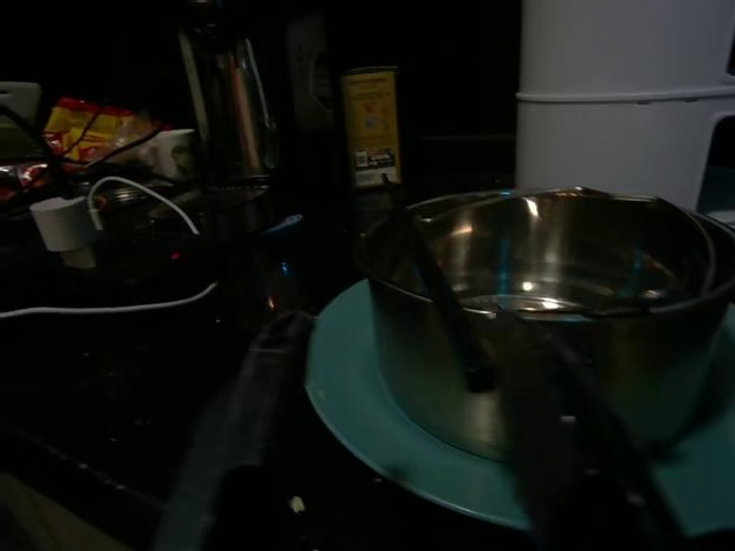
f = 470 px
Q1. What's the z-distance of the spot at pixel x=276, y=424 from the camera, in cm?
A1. 7.1 centimetres

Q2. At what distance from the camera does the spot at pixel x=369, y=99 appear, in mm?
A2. 556 millimetres

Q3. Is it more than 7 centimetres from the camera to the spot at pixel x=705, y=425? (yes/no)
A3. Yes

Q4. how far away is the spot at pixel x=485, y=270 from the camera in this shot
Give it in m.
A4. 0.249 metres

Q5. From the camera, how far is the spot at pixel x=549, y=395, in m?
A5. 0.080 metres

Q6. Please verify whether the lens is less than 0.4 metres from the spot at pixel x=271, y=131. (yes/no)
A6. No

